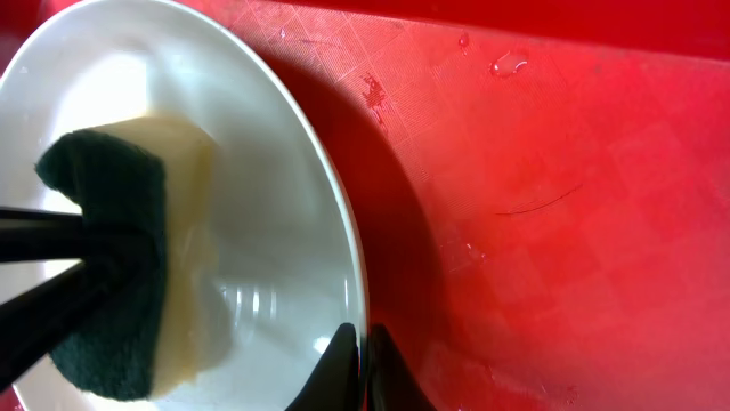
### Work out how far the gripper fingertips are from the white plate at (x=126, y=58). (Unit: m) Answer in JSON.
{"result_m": 0.122}

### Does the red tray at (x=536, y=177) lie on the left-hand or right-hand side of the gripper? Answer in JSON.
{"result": "right"}

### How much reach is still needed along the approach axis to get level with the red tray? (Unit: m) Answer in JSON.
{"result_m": 0.012}

